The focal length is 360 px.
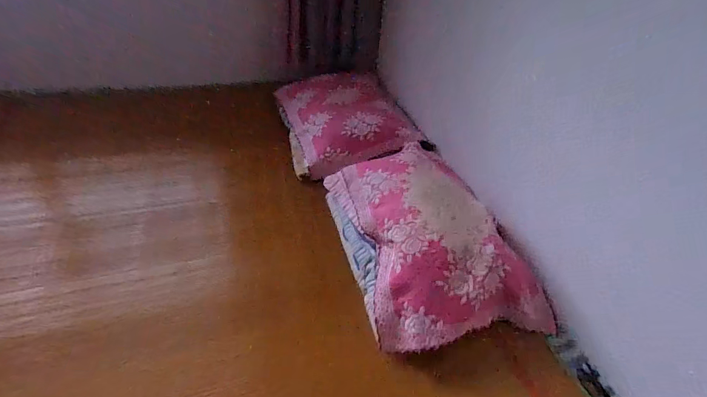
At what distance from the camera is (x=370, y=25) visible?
1.41m

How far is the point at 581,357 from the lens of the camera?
73.1 centimetres

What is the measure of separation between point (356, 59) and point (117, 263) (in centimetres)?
111.7

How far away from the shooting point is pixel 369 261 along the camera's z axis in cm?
83.4

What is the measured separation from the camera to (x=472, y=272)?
746 mm

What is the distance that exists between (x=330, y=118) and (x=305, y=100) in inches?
7.46

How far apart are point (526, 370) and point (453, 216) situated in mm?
342

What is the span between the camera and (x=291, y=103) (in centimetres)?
139.1

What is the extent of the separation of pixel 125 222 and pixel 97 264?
13.5 cm

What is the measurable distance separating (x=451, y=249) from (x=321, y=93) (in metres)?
0.89

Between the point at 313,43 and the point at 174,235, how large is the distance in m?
0.91

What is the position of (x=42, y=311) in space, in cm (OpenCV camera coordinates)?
(-69.6, 25.5, 80.3)

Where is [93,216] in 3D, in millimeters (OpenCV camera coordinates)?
(-739, 53, 1020)

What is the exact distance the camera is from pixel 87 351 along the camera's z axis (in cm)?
81.8

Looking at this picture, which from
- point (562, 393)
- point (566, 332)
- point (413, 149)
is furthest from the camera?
point (413, 149)

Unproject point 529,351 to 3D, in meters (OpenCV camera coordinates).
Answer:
(0.360, 0.314, 0.734)

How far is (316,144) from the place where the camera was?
3.890 ft

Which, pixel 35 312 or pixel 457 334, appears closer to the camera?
pixel 457 334

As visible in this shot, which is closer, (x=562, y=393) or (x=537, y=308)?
(x=562, y=393)

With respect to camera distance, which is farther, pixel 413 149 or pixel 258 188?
pixel 258 188

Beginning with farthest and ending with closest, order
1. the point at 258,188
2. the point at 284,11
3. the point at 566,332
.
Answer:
the point at 284,11 > the point at 258,188 > the point at 566,332

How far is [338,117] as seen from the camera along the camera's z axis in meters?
1.26

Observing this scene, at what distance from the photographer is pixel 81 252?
96.5 cm
